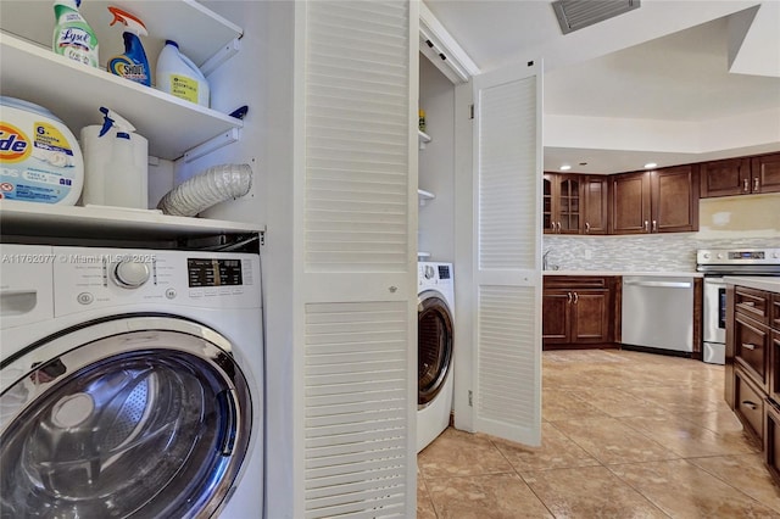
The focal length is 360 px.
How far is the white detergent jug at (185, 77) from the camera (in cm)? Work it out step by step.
Endpoints: (166, 40), (208, 106)
Physical size ≈ 25.2 cm
Apparent size = √((208 - 166)² + (106 - 40)²) = 78 px
Depth = focal length · physical size / apparent size = 360 · 25.2 / 78 = 116.3 cm
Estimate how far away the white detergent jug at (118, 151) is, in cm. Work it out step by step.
Endpoints: (104, 106), (104, 206)
Physical size ≈ 27.4 cm
Apparent size = 206 - 106 = 100 px
Depth = focal length · physical size / apparent size = 360 · 27.4 / 100 = 98.6 cm
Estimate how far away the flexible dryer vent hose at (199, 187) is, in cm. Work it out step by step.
Endpoints: (157, 208), (252, 168)
Physical size ≈ 31.6 cm
Apparent size = √((252 - 157)² + (208 - 168)²) = 103 px
Depth = focal length · physical size / apparent size = 360 · 31.6 / 103 = 110.4 cm
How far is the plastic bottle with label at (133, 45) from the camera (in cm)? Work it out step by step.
Endpoints: (108, 6), (151, 86)
Physical size ≈ 27.1 cm
Apparent size = √((151 - 108)² + (86 - 6)²) = 91 px
Depth = focal length · physical size / apparent size = 360 · 27.1 / 91 = 107.2 cm
